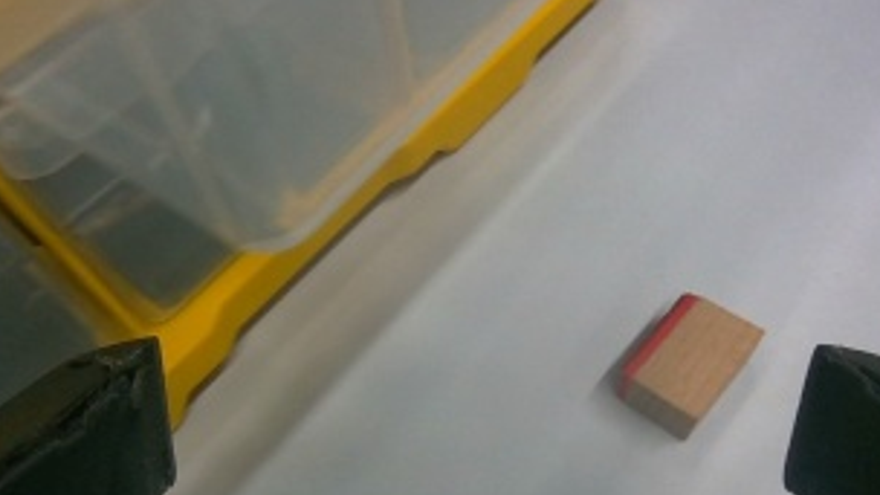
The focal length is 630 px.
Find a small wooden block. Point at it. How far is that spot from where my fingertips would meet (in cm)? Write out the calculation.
Where the fingertips would meet: at (473, 383), depth ≈ 11.4 cm
Small wooden block: at (690, 357), depth ≈ 17.3 cm
Forward = object depth - fingertip depth = 17.3 - 11.4 = 5.9 cm
Right of the fingertips ≈ 6.5 cm
Down from the fingertips ≈ -0.3 cm
Total distance = √(forward² + right² + down²) = √(5.9² + 6.5² + (-0.3)²) = 8.8 cm
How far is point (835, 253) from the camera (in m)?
0.20
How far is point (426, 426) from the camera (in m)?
0.19
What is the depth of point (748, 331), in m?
0.17
